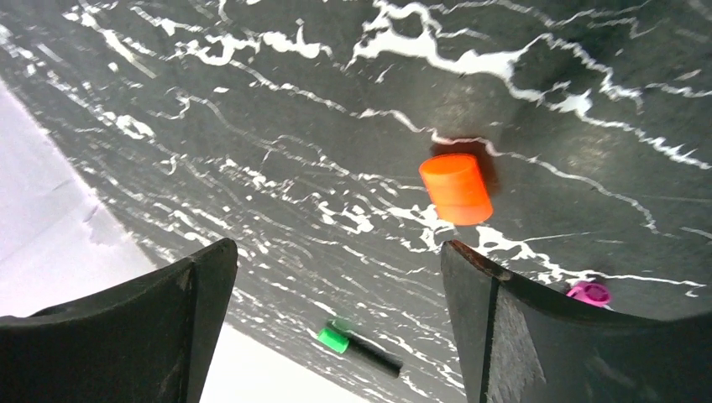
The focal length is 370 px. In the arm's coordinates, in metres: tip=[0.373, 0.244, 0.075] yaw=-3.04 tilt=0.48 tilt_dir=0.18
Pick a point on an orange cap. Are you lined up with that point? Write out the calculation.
Orange cap: at (451, 175)
Going straight down, the gripper lands at: (395, 155)
Gap right in the picture ≈ 0.030 m
Gap up in the picture ≈ 0.010 m (measured parallel to the ground, though from here the point appears below the landing spot)
Picture right, in the arm's axes = (cos(yaw), sin(yaw)) = (cos(-3.04), sin(-3.04)) = (-0.995, -0.101)
Picture up, in the arm's axes = (-sin(yaw), cos(yaw)) = (0.101, -0.995)
Move = gap right × picture right + gap up × picture up = 0.030 × (-0.995, -0.101) + 0.010 × (0.101, -0.995) = (-0.029, -0.013) m
Target = tip + move = (0.373, 0.244) + (-0.029, -0.013) = (0.344, 0.231) m
Distance to move = √((-0.029)² + (-0.013)²) = 0.032 m
Lined up (within 0.02 m)? 0.032 ≥ 0.02, so no
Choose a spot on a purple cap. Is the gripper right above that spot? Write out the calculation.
Purple cap: at (587, 291)
Going straight down, the gripper lands at: (395, 155)
Gap right in the picture ≈ 0.111 m
Gap up in the picture ≈ -0.043 m
Picture right, in the arm's axes = (cos(yaw), sin(yaw)) = (cos(-3.04), sin(-3.04)) = (-0.995, -0.101)
Picture up, in the arm's axes = (-sin(yaw), cos(yaw)) = (0.101, -0.995)
Move = gap right × picture right + gap up × picture up = 0.111 × (-0.995, -0.101) + (-0.043) × (0.101, -0.995) = (-0.115, 0.032) m
Target = tip + move = (0.373, 0.244) + (-0.115, 0.032) = (0.258, 0.276) m
Distance to move = √((-0.115)² + 0.032²) = 0.119 m
Lined up (within 0.02 m)? 0.119 ≥ 0.02, so no
